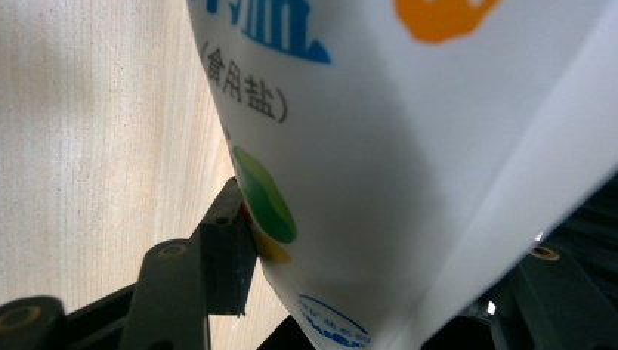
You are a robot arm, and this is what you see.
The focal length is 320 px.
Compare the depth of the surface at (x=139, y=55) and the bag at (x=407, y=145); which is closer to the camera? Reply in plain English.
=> For the surface at (x=139, y=55) versus the bag at (x=407, y=145), closer to the camera is the bag at (x=407, y=145).
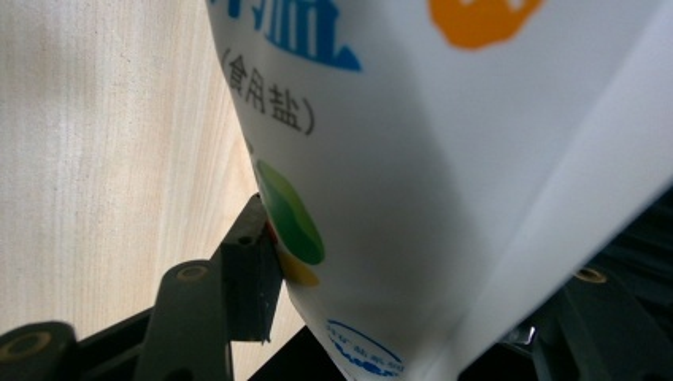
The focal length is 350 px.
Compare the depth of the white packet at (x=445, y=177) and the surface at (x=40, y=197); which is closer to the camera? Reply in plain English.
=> For the white packet at (x=445, y=177) versus the surface at (x=40, y=197), closer to the camera is the white packet at (x=445, y=177).
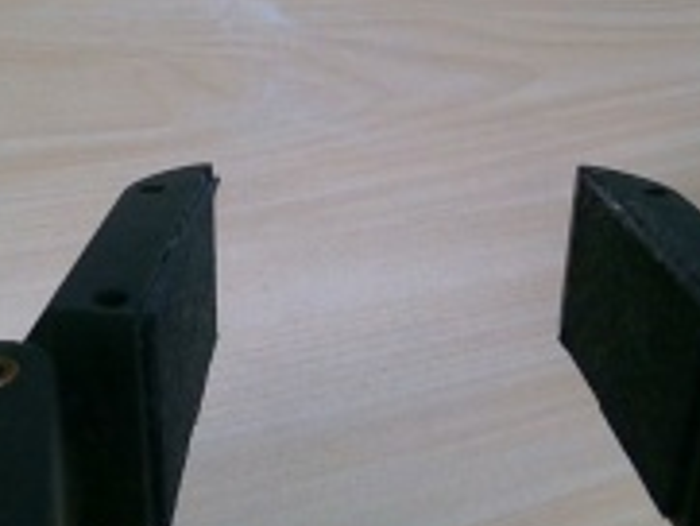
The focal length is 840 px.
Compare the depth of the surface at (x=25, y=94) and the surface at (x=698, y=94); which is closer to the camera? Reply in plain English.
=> For the surface at (x=25, y=94) versus the surface at (x=698, y=94), closer to the camera is the surface at (x=25, y=94).
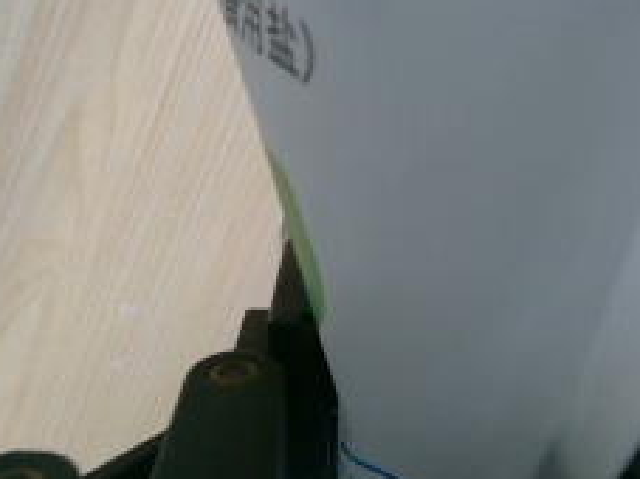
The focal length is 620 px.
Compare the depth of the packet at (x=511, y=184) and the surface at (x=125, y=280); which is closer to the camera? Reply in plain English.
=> For the packet at (x=511, y=184) versus the surface at (x=125, y=280), closer to the camera is the packet at (x=511, y=184).
